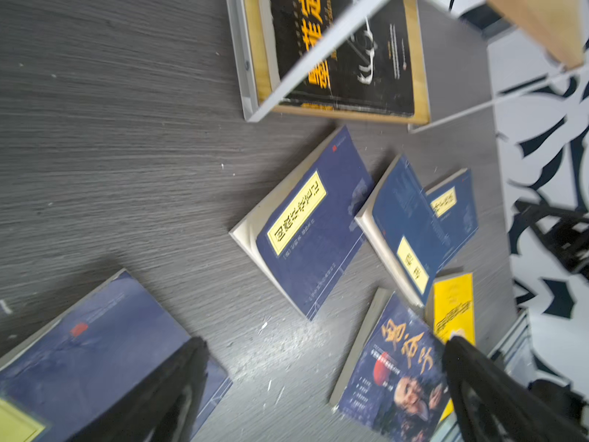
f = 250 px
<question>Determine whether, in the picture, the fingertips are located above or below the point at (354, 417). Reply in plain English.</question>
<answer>In the picture, the fingertips are above the point at (354, 417).</answer>
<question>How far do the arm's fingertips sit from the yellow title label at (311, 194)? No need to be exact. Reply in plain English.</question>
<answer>About 8 inches straight-line.</answer>
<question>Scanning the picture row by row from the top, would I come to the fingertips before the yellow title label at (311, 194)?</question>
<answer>No.</answer>
